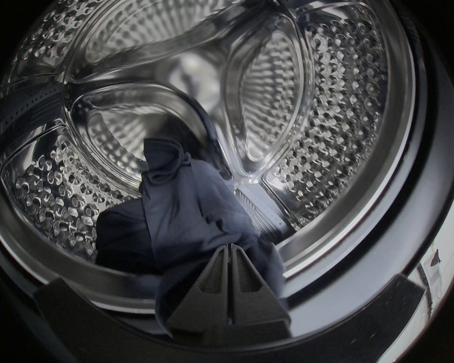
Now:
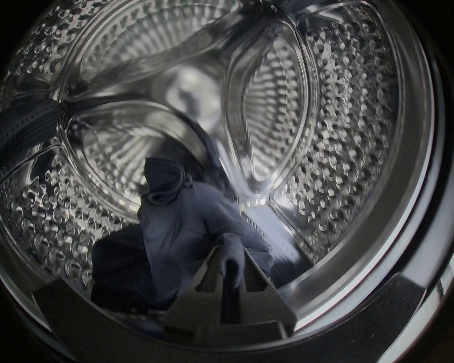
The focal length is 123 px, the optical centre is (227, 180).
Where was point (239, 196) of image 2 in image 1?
[234, 175]
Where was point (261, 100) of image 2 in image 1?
[258, 86]
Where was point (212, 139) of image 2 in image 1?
[210, 121]
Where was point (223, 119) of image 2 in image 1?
[221, 103]
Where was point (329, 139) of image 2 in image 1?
[320, 126]
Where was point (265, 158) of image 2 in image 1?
[259, 141]
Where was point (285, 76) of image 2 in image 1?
[282, 66]
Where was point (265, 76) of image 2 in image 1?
[263, 64]
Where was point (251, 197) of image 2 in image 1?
[245, 176]
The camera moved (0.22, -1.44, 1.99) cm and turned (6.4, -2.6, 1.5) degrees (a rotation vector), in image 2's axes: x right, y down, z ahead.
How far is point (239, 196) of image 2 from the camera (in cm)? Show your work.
In image 1: (234, 175)
Lens distortion: small
With the camera's turn undone = (234, 175) rotated by (-6.4, 2.6, -1.5) degrees = (240, 189)
Disparity in y = 189 - 196 = -7 px, too small to triangulate
Estimated depth ≈ 25.9 cm
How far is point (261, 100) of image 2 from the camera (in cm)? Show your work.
In image 1: (258, 86)
Lens distortion: too large to triangulate
Estimated depth ≈ 18.7 cm
